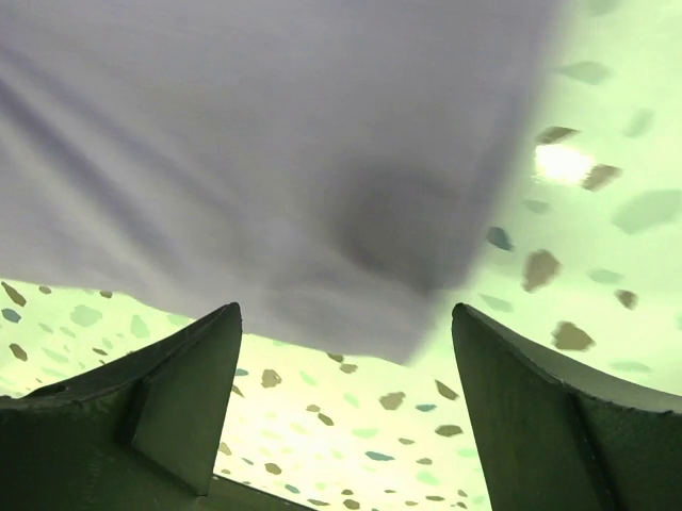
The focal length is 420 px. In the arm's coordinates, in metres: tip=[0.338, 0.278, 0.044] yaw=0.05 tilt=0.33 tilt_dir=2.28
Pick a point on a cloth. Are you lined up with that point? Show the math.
Cloth: pixel (294, 160)
Where the gripper would land: (362, 259)
Error right in the picture ≈ -0.026 m
Error up in the picture ≈ 0.042 m
Picture right, in the arm's axes = (cos(yaw), sin(yaw)) = (cos(0.05), sin(0.05)) = (0.999, 0.050)
Picture up, in the arm's axes = (-sin(yaw), cos(yaw)) = (-0.050, 0.999)
Move = error right * picture right + error up * picture up = -0.026 * (0.999, 0.050) + 0.042 * (-0.050, 0.999) = (-0.028, 0.041) m
Goal = tip + move = (0.338, 0.278) + (-0.028, 0.041) = (0.310, 0.319) m
Distance to move = sqrt((-0.028)^2 + 0.041^2) = 0.050 m
Lined up (within 0.02 m)? 0.050 >= 0.02, so no
